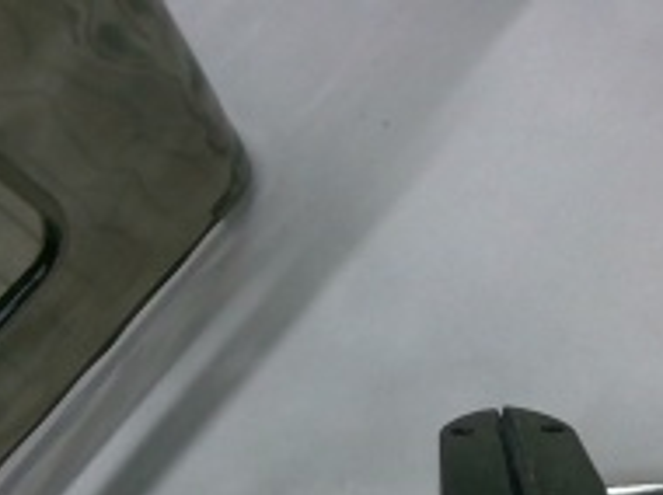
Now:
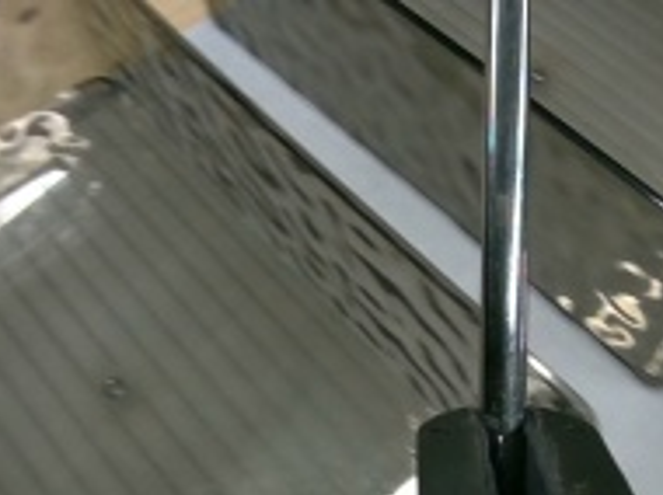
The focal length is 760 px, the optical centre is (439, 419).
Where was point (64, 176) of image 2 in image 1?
out of view
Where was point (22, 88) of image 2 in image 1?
out of view
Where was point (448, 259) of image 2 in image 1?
out of view
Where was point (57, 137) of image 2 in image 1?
out of view
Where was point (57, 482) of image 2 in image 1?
out of view
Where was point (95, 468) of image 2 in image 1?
out of view
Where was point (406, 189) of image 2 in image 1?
out of view
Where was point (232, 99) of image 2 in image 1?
out of view
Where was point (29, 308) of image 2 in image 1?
out of view
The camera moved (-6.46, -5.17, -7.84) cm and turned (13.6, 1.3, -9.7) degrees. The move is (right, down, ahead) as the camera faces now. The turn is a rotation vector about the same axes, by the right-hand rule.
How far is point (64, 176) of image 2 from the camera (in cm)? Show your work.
In image 1: out of view, so can't triangulate
Depth by eye ≈ 28.8 cm
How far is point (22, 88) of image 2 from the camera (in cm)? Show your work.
In image 1: out of view, so can't triangulate
Depth by eye ≈ 29.1 cm
